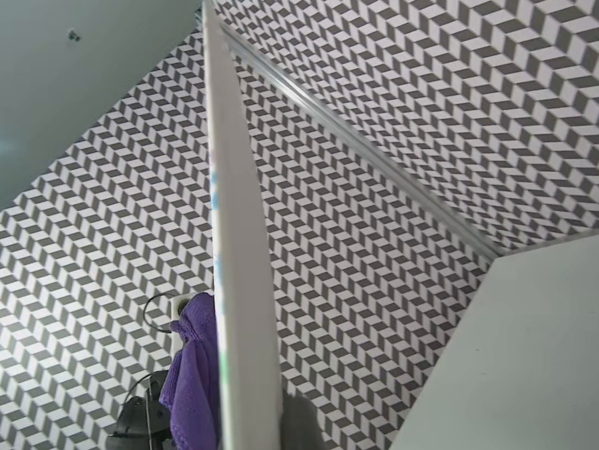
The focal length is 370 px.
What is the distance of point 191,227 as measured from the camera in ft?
2.539

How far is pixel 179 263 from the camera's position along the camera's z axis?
2.474 ft

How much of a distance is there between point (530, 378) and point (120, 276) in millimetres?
710

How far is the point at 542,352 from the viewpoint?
1.978 feet

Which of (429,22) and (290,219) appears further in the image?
(290,219)

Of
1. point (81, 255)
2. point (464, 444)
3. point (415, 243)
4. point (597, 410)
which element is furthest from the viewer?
point (415, 243)

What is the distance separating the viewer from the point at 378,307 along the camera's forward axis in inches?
32.63

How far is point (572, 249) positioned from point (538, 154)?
0.177 m

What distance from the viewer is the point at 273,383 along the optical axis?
0.078m

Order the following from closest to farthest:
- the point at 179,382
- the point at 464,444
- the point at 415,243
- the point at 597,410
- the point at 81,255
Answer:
the point at 179,382 < the point at 597,410 < the point at 464,444 < the point at 81,255 < the point at 415,243

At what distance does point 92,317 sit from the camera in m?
0.692

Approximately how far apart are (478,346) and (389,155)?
38.4 cm

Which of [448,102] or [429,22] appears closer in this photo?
[429,22]

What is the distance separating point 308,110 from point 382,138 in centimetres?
18.0

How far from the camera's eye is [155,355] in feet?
2.321

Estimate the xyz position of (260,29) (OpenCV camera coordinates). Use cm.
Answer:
(-9.0, -40.9, 78.6)

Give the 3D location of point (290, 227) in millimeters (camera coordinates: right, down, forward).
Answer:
(-25, 5, 819)

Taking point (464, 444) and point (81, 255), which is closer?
point (464, 444)

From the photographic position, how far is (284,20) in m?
0.726

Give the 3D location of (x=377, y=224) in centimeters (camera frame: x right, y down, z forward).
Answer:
(16.7, -0.3, 86.5)

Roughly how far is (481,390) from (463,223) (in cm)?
34.3

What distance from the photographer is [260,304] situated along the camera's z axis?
79mm

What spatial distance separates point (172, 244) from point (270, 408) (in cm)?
73.6
